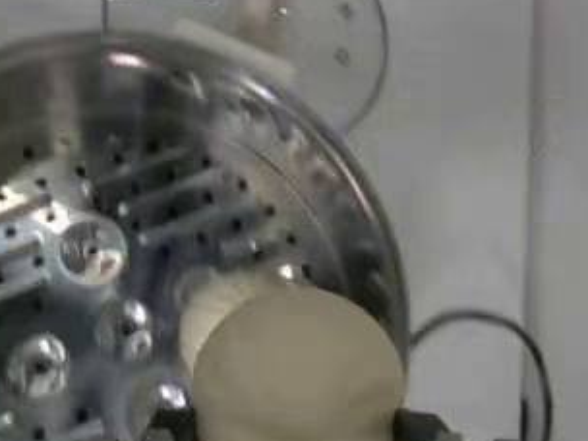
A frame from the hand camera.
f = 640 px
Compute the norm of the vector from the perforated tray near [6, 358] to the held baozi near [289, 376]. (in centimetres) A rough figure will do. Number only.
20

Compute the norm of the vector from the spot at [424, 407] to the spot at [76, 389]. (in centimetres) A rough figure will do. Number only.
32

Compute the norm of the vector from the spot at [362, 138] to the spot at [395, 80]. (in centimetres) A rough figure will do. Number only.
8

